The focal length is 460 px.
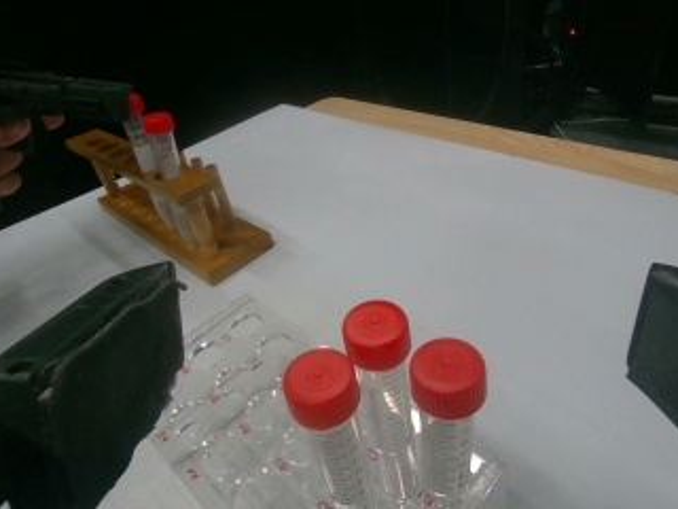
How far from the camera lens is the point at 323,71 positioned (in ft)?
5.401

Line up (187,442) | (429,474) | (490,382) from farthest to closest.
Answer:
(490,382), (187,442), (429,474)

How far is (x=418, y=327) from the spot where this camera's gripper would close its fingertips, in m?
0.203

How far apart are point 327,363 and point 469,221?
0.955ft

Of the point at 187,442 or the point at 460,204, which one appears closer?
the point at 187,442

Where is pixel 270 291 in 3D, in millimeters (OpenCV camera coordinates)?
(-54, 29, 364)

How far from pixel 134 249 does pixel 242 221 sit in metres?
0.112

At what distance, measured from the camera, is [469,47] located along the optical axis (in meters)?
1.547

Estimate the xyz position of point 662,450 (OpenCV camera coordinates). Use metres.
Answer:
(0.156, 0.095, 0.214)

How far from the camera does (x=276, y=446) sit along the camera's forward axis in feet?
0.590

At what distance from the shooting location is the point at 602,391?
0.244 m

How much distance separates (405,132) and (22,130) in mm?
390

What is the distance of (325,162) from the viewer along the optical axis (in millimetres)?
533

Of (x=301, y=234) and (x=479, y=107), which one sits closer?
(x=301, y=234)

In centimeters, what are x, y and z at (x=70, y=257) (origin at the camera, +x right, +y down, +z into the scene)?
(-26.2, 0.3, 45.9)

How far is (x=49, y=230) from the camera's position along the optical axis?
1.689 feet

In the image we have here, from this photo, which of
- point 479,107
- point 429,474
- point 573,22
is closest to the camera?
point 429,474

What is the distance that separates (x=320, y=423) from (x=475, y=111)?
1713 mm

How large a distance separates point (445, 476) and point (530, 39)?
1859mm

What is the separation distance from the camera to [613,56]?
5.518 feet

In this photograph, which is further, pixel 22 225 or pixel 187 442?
pixel 22 225

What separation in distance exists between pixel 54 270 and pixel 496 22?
147.8 centimetres

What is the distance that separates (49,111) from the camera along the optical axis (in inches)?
12.71

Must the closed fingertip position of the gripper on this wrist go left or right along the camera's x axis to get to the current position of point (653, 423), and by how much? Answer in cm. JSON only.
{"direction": "right", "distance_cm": 14.6}

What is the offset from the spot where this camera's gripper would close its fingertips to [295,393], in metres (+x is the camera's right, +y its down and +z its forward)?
(-0.025, 0.031, 0.013)

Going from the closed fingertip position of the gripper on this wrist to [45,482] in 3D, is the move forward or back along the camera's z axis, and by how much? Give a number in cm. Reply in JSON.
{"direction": "back", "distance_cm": 5.4}

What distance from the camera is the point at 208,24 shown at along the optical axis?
1219 mm
